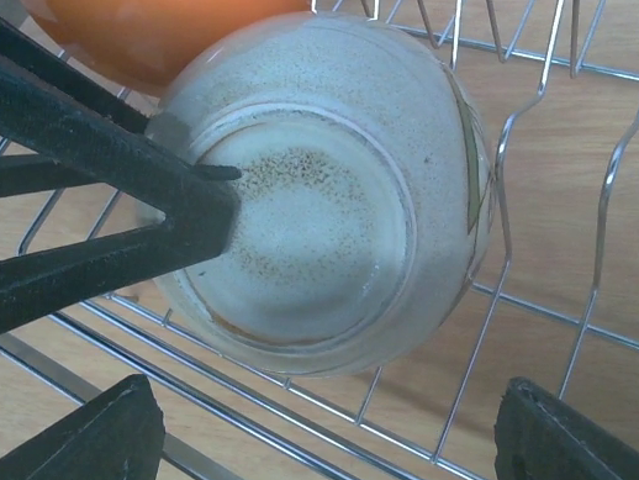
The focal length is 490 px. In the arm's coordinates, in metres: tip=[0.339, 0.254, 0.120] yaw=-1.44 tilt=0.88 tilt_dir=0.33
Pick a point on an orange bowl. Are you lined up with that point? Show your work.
Orange bowl: at (138, 8)
Where the gripper would land, going straight down: (393, 424)
Offset right in the picture ~ -0.060 m
Offset up in the picture ~ 0.115 m
Picture right, in the arm's axes = (cos(yaw), sin(yaw)) = (cos(-1.44), sin(-1.44)) = (0.130, -0.991)
Picture up, in the arm's axes = (-sin(yaw), cos(yaw)) = (0.991, 0.130)
Move = offset right * picture right + offset up * picture up = -0.060 * (0.130, -0.991) + 0.115 * (0.991, 0.130) = (0.106, 0.074) m
Target = tip + move = (0.339, 0.254) + (0.106, 0.074) = (0.445, 0.328) m
Distance to move = sqrt(0.106**2 + 0.074**2) = 0.129 m
Lined up (within 0.02 m)? 0.129 >= 0.02, so no
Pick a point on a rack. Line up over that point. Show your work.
Rack: at (125, 314)
Where the gripper would land, going straight down: (393, 424)
Offset right in the picture ~ -0.131 m
Offset up in the picture ~ 0.050 m
Picture right, in the arm's axes = (cos(yaw), sin(yaw)) = (cos(-1.44), sin(-1.44)) = (0.130, -0.991)
Picture up, in the arm's axes = (-sin(yaw), cos(yaw)) = (0.991, 0.130)
Move = offset right * picture right + offset up * picture up = -0.131 * (0.130, -0.991) + 0.050 * (0.991, 0.130) = (0.033, 0.136) m
Target = tip + move = (0.339, 0.254) + (0.033, 0.136) = (0.372, 0.390) m
Distance to move = sqrt(0.033**2 + 0.136**2) = 0.140 m
Lined up before the move (within 0.02 m)? 0.140 >= 0.02, so no
